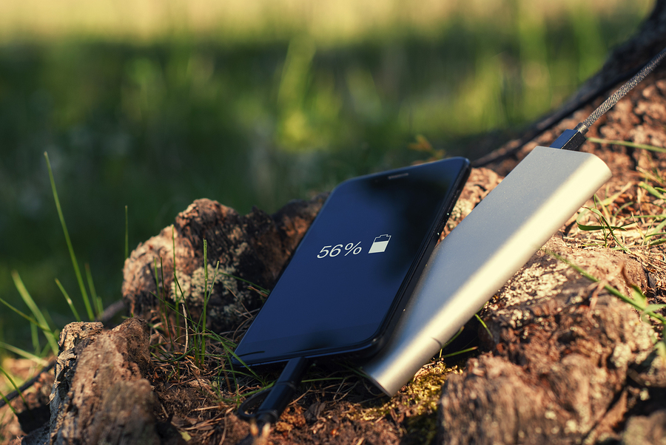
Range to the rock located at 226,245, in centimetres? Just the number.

30.4

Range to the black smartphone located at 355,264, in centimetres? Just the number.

26.2

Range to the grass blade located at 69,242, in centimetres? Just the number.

29.5

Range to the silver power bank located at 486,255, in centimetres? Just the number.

21.9

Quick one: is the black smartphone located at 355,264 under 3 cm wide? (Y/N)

N

